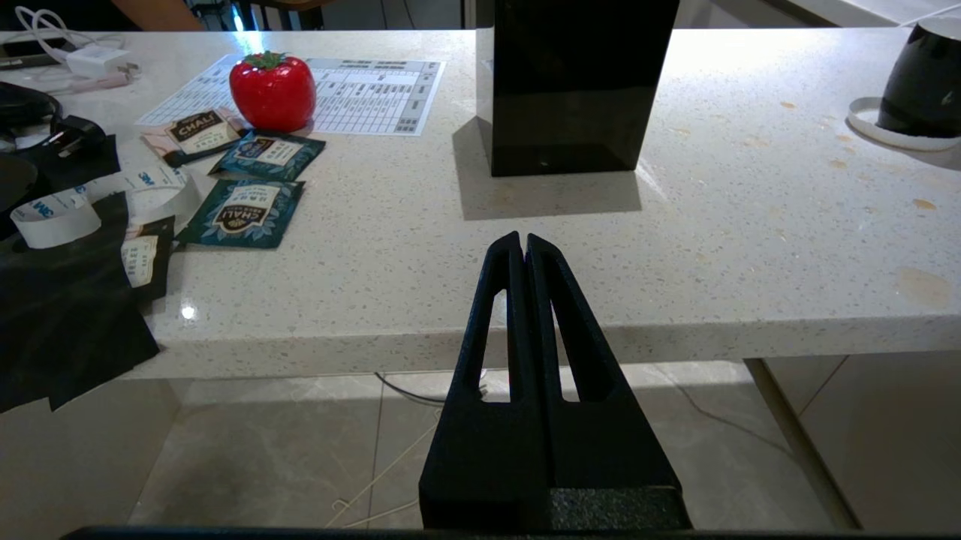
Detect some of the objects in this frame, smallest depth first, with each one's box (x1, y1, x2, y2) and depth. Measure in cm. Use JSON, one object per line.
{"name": "black cloth", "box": [0, 193, 159, 412], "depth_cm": 29.8}
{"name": "white tape roll", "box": [11, 167, 201, 249], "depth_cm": 34.8}
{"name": "green tea bag packet", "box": [176, 179, 303, 248], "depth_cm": 37.7}
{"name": "black box", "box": [476, 0, 679, 176], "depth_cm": 38.0}
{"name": "black cup", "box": [0, 154, 41, 241], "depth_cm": 39.5}
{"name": "green tea bag packet", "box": [209, 131, 326, 182], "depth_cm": 43.6}
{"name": "red tomato", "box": [229, 51, 315, 132], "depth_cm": 45.1}
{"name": "black cup", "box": [878, 17, 961, 138], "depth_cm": 46.3}
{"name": "white tape roll", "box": [847, 97, 961, 152], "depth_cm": 52.0}
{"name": "white charger", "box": [65, 44, 140, 79], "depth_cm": 57.4}

